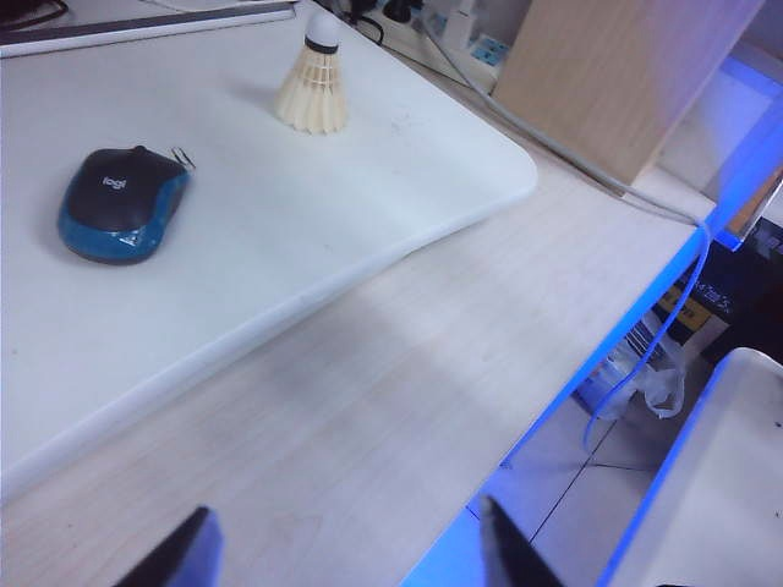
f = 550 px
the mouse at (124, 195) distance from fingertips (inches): 10.8
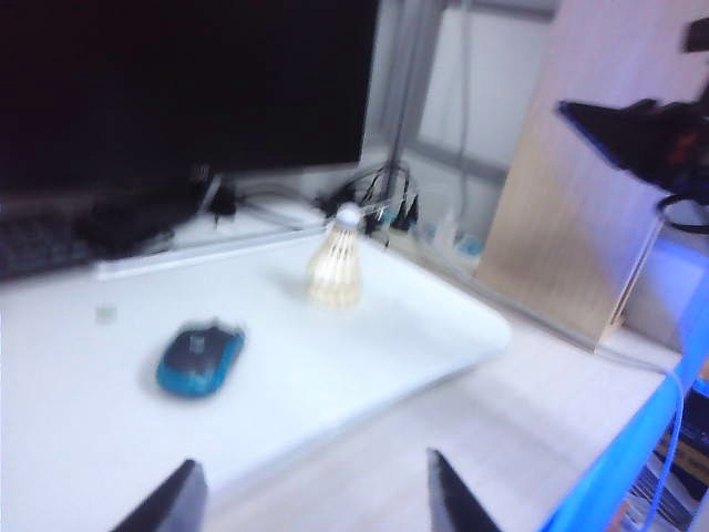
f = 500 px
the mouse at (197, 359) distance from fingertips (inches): 13.0
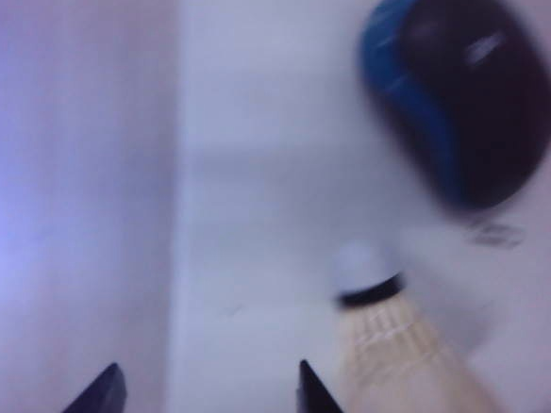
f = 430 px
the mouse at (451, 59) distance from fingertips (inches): 4.9
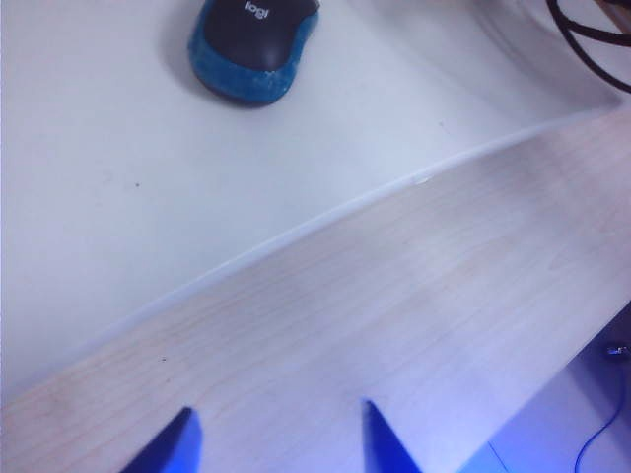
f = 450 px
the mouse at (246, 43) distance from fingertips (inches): 7.1
